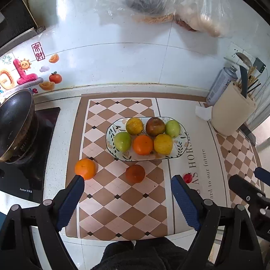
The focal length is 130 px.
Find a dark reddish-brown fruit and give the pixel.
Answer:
[135, 173]

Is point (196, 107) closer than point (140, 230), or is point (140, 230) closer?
point (140, 230)

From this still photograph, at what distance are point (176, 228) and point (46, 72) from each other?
0.74 metres

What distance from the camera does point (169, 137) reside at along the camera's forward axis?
14.95 inches

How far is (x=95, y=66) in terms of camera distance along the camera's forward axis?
42.3 cm

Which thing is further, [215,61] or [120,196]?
[215,61]

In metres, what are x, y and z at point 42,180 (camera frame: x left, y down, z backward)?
(0.315, 0.153, -0.329)

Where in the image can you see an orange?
[85,169]

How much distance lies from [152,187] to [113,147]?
176 mm

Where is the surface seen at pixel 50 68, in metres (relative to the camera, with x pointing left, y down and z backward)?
(0.333, -0.274, -0.379)

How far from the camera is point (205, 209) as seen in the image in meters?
0.07

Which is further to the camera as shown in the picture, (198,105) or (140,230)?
(198,105)

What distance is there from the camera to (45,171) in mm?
350

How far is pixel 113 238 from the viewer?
27.3 cm

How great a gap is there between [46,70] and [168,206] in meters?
0.67

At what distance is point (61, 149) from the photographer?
1.302ft

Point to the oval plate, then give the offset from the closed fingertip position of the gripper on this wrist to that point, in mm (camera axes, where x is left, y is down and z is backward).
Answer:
(181, 153), offset (-158, 18, -262)

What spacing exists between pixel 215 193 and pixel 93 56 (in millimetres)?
660

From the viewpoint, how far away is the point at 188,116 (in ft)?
1.67

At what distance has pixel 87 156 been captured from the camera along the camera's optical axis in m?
0.39
